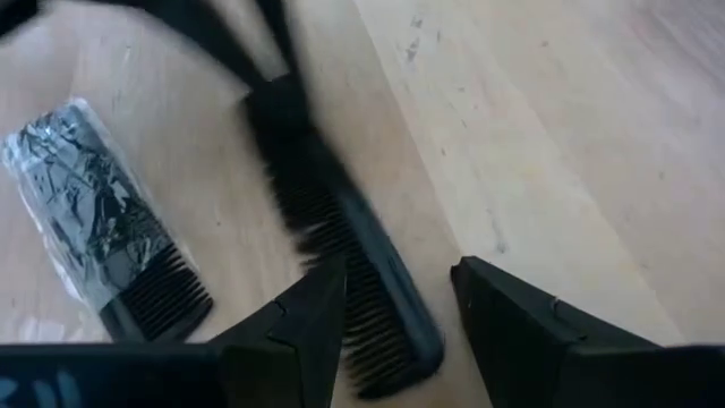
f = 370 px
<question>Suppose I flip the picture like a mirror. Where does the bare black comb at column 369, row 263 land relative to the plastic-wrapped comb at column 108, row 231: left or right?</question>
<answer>left</answer>
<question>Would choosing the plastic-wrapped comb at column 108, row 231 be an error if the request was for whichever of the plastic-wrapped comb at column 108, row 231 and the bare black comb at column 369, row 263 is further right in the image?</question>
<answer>yes</answer>
